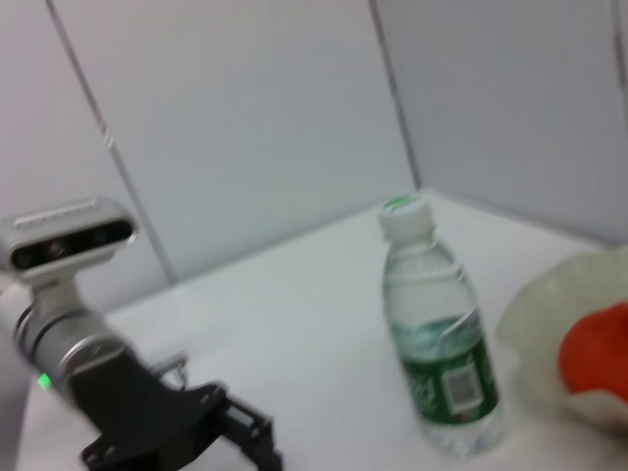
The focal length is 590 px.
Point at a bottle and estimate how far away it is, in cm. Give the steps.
Position in the image: (438, 353)
Edge pixels: (393, 339), (479, 312)
Apparent size = sqrt((479 - 393)^2 + (339 - 312)^2) = 90 px
Physical size: about 5.7 cm
Distance from the camera = focal length * physical size / apparent size = 590 * 5.7 / 90 = 37.4 cm
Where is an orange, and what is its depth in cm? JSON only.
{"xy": [595, 359], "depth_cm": 36.9}
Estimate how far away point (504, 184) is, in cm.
71.9
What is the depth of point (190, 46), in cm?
77.1
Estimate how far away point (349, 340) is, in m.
0.569
